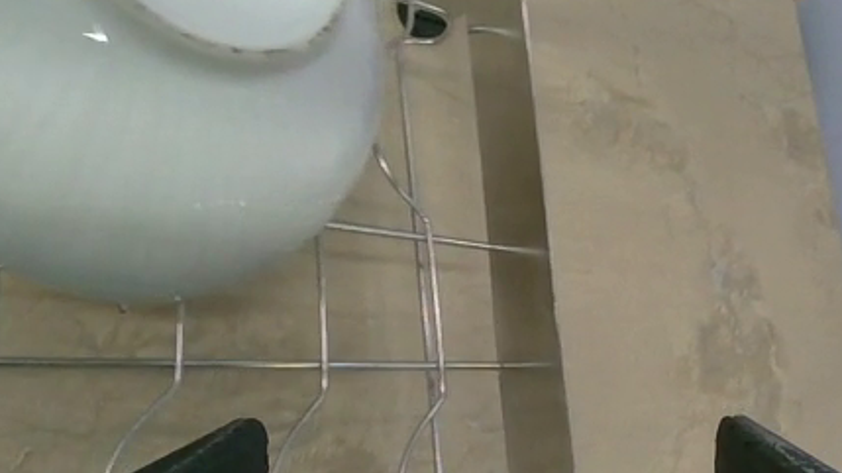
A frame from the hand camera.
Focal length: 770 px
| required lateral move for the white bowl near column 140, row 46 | Left. |
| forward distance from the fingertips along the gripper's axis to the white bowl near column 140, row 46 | 36 millimeters. |
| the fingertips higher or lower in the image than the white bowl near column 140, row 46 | Lower. |
